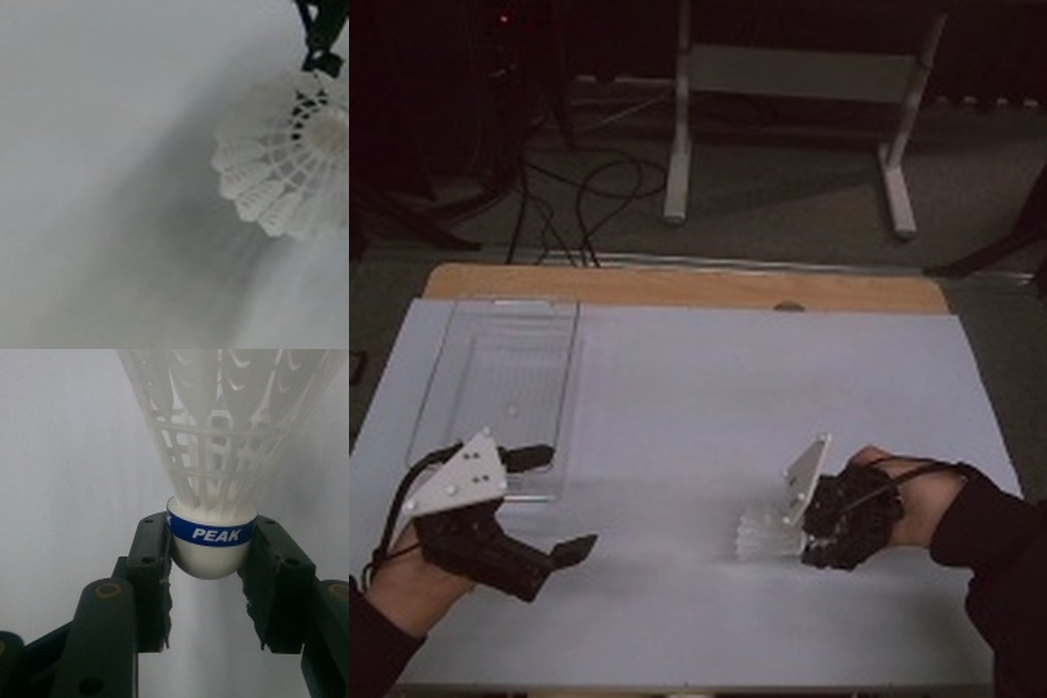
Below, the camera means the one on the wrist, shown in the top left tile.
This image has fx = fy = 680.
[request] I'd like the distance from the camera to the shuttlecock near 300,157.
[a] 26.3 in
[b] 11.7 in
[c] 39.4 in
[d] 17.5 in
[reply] b
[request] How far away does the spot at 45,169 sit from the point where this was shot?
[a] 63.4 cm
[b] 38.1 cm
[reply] b
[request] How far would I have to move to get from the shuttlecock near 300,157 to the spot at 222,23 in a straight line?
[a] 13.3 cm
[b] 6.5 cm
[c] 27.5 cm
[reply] c
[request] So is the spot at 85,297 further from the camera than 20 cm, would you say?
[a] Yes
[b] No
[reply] a
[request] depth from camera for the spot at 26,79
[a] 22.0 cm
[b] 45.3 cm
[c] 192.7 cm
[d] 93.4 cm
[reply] b
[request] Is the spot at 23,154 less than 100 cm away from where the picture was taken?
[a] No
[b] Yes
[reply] b
